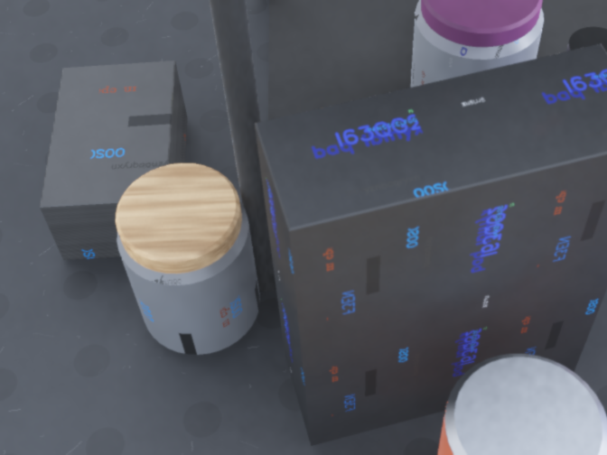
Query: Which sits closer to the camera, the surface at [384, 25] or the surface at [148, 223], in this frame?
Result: The surface at [148, 223]
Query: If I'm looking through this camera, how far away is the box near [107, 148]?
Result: 0.606 m
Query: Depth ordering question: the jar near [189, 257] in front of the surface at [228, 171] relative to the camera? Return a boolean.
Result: True
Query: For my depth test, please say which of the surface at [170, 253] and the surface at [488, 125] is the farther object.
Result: The surface at [170, 253]
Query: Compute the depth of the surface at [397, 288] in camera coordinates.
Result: 0.426 m
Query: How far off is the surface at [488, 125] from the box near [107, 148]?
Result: 0.294 m
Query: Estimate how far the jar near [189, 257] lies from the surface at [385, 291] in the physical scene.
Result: 0.123 m
